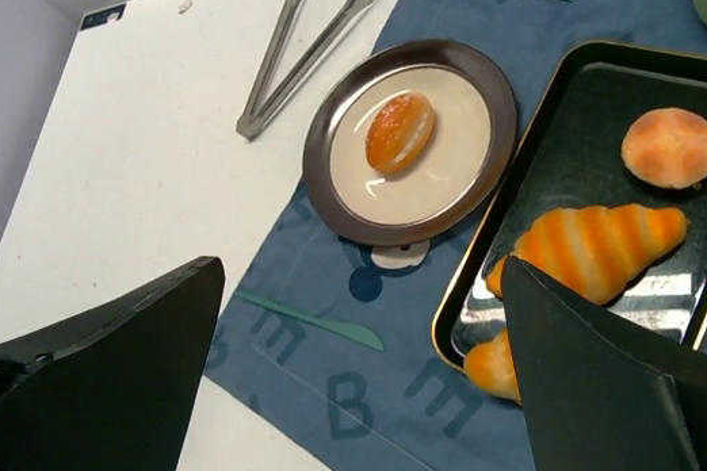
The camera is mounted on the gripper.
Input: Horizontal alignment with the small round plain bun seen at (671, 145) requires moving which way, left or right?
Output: right
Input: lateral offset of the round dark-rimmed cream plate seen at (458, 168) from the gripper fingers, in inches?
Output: right: 3 inches
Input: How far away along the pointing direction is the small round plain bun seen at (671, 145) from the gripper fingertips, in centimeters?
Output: 21 centimeters
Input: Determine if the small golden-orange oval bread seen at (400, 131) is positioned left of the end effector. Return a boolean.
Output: false
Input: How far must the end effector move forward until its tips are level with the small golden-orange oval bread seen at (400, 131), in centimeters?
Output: 29 centimeters
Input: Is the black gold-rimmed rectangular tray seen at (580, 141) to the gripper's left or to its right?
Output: right
